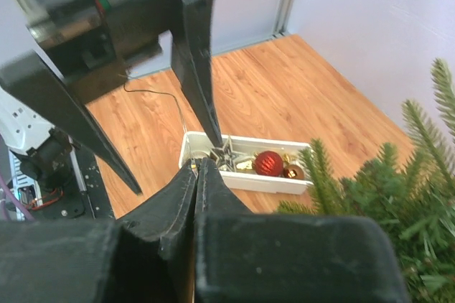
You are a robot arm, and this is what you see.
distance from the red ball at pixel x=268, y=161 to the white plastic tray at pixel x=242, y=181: 2.6 in
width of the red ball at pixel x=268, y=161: 2.2 in
